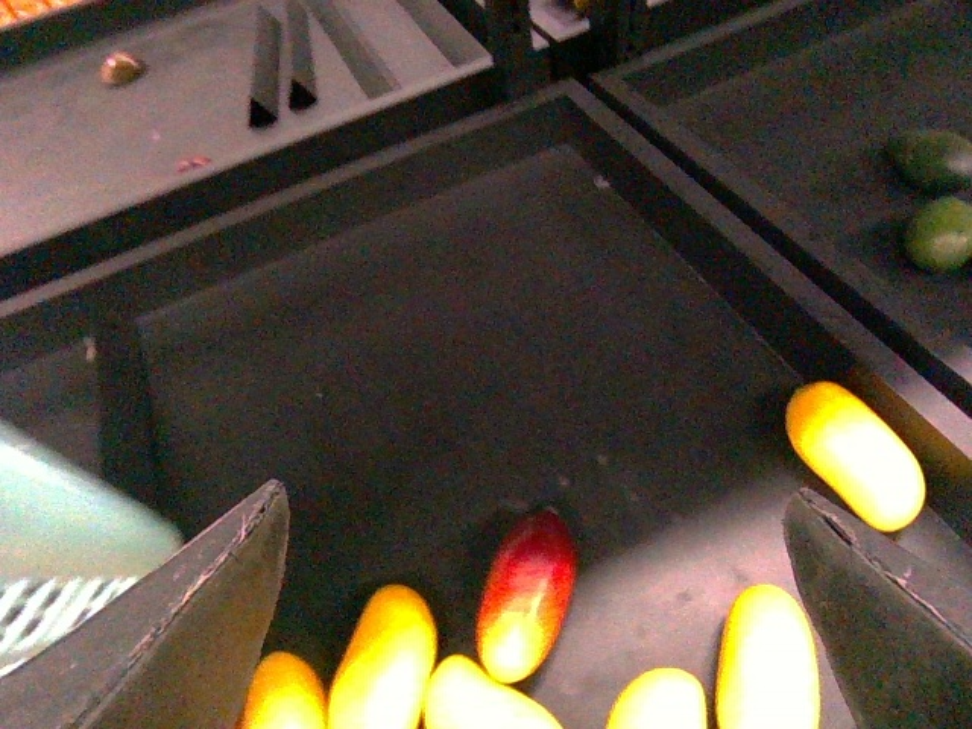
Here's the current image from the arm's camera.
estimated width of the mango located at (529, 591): 2.3in
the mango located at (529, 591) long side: 4.8in
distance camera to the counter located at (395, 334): 25.2in
